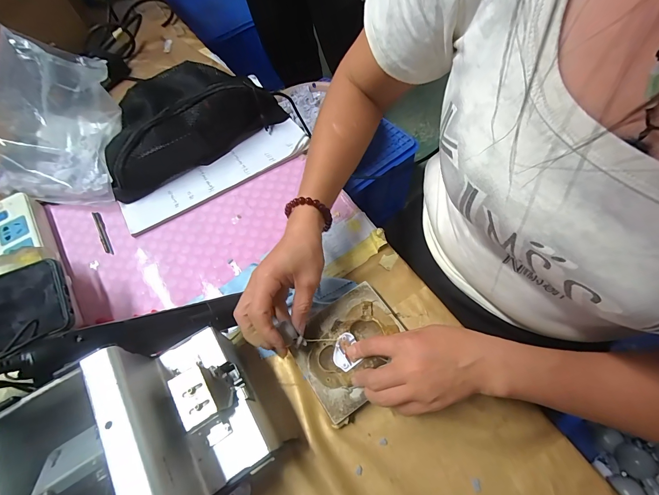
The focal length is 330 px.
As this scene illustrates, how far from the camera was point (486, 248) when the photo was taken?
0.975 ft

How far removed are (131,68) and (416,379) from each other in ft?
2.69

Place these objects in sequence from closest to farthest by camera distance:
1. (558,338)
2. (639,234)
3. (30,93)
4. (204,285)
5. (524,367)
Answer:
(639,234)
(524,367)
(558,338)
(204,285)
(30,93)

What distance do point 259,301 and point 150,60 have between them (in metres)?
0.69

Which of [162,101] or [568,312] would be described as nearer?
[568,312]

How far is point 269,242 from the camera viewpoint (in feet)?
1.45

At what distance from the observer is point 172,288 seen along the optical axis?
0.42m

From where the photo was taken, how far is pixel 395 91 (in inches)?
14.40

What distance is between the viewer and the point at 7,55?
47.8 cm

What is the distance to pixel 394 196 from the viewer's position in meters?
1.22

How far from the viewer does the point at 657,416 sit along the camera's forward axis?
0.25 metres

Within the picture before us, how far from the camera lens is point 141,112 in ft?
1.61

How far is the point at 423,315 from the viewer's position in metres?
0.39

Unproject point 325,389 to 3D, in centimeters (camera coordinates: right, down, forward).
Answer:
(-0.4, 14.4, 33.1)

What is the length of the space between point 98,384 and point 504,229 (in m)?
0.30

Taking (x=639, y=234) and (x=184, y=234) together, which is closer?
(x=639, y=234)

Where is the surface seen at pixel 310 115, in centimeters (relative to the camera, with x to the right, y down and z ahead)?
(-6.0, -41.1, 101.2)

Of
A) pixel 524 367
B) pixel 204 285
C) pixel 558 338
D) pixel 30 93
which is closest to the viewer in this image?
pixel 524 367

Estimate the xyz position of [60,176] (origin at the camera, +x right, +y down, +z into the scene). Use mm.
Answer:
(-413, -109, 499)

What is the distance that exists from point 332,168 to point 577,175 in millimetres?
224

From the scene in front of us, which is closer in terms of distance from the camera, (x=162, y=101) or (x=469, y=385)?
(x=469, y=385)

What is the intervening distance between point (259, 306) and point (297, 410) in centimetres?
13.5
